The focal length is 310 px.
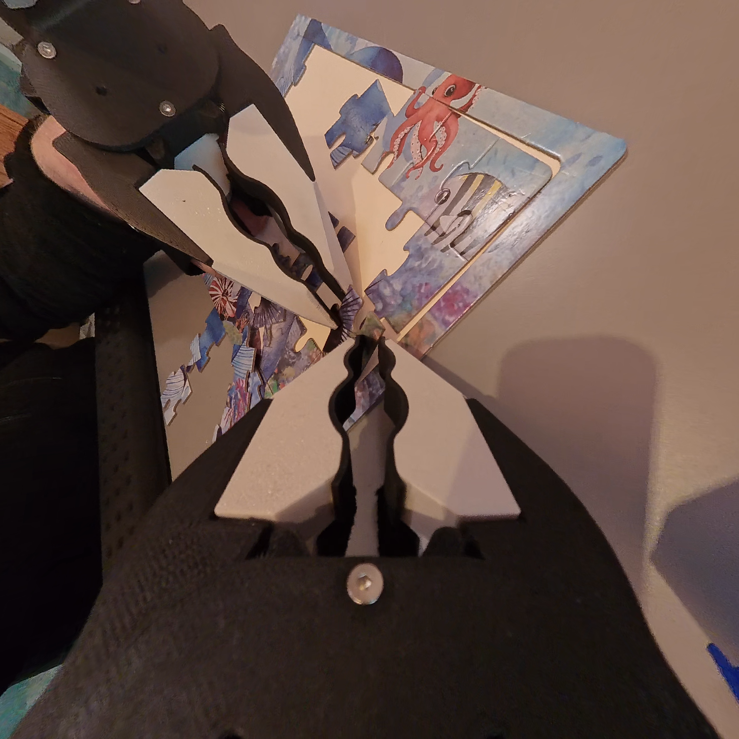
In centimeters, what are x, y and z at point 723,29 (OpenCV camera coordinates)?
(11.8, -11.4, 10.4)

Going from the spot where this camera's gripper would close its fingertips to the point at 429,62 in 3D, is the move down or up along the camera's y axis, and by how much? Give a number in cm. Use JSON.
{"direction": "up", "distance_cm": 15.7}

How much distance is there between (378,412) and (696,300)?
12.3cm

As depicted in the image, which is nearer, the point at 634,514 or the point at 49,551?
the point at 634,514

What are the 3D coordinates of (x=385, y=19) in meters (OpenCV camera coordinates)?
(0.010, -0.226, 0.200)

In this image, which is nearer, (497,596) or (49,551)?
(497,596)

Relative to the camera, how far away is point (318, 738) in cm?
3.6

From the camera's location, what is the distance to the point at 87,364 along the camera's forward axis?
361mm

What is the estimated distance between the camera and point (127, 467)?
0.892 feet

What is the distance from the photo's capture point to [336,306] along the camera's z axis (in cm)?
17.5

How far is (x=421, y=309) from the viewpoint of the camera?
0.153 meters

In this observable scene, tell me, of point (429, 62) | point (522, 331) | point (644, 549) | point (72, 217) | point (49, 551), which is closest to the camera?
point (644, 549)

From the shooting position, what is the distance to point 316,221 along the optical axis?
0.500ft

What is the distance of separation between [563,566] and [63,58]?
23.0cm

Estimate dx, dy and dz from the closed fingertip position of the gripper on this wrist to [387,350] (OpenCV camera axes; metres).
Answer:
(0.006, 0.008, -0.032)

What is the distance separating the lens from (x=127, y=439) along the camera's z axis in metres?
0.281

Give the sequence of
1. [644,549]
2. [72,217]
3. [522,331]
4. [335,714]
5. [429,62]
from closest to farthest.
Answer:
[335,714] < [644,549] < [522,331] < [429,62] < [72,217]

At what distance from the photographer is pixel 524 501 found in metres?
0.067

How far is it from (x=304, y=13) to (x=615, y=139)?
0.291 meters

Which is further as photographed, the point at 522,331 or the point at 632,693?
the point at 522,331

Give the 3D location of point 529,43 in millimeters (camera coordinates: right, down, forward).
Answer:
(73, -149, 142)

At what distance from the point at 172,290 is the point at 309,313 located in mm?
245

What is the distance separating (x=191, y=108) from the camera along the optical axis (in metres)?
0.134

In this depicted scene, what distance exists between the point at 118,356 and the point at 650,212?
16.65 inches

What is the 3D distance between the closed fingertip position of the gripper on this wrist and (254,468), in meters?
0.093

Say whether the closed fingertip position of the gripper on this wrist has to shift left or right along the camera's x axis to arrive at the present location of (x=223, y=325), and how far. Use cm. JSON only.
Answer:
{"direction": "left", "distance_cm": 12.1}

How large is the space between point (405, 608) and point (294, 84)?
13.39 inches
